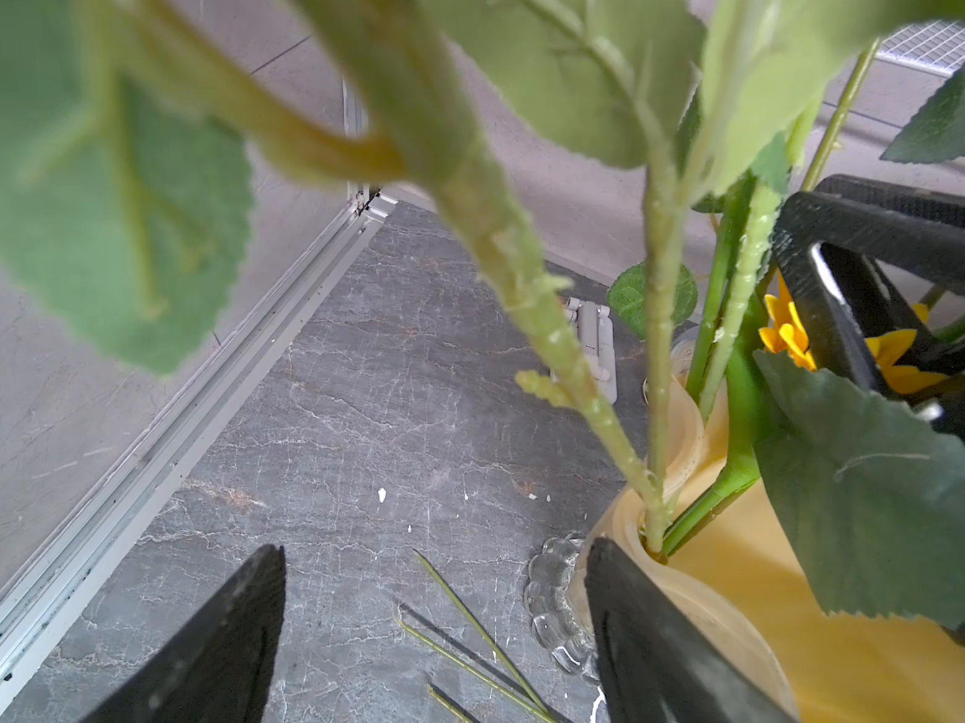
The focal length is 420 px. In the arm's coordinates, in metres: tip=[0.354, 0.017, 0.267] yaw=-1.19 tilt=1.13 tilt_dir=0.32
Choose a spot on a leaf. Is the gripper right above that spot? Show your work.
Leaf: at (902, 512)
Where the gripper would land: (390, 641)
Gap right in the image ~ 0.115 m
Gap up in the image ~ 0.012 m
Image right, in the arm's axes = (cos(yaw), sin(yaw)) = (cos(-1.19), sin(-1.19)) = (0.372, -0.928)
Image up, in the arm's axes = (-sin(yaw), cos(yaw)) = (0.928, 0.372)
Move = gap right * image right + gap up * image up = 0.115 * (0.372, -0.928) + 0.012 * (0.928, 0.372) = (0.054, -0.102) m
Target = tip + move = (0.354, 0.017) + (0.054, -0.102) = (0.408, -0.085) m
Length of the move = sqrt(0.054**2 + (-0.102)**2) = 0.115 m
Lined up (within 0.02 m)? 0.115 >= 0.02, so no
